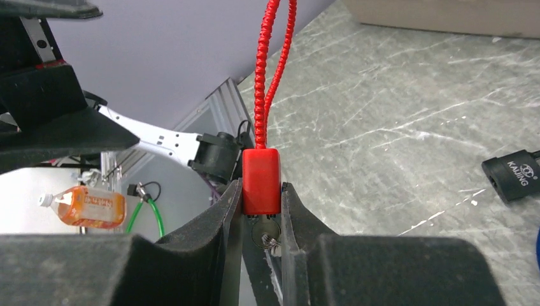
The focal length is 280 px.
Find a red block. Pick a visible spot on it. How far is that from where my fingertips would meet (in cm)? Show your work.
Where the fingertips would meet: pixel (264, 186), depth ≈ 14.9 cm
Red block: pixel (261, 166), depth ≈ 12.9 cm
Forward = object depth - fingertip depth = 12.9 - 14.9 = -2.0 cm
Right of the fingertips ≈ -0.1 cm
Down from the fingertips ≈ -1.2 cm
Straight-line distance = √(forward² + right² + down²) = √((-2.0)² + (-0.1)² + (-1.2)²) = 2.3 cm
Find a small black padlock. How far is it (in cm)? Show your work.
Pixel: (511, 170)
Opposite edges: (509, 154), (523, 197)
Size in the image = √((523 - 509)² + (197 - 154)²) = 45 px
Physical size ≈ 5.4 cm
Depth = focal length · physical size / size in the image = 280 · 5.4 / 45 = 33.6 cm
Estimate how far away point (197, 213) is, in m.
0.646
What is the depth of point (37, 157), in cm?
19.1
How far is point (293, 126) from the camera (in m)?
0.584
